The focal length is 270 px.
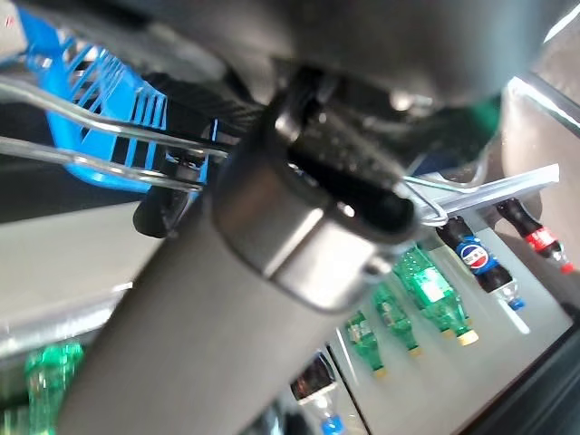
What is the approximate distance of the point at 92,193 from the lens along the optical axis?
0.573 m

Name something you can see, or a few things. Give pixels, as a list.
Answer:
- thin wire handles (105, 124)

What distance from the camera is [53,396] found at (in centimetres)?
28.7

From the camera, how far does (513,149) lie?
1.034 m

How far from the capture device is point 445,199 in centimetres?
57.8

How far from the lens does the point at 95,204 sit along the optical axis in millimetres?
579

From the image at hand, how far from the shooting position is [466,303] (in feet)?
2.554

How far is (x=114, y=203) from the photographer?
1.961ft

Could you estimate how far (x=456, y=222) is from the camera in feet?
1.976
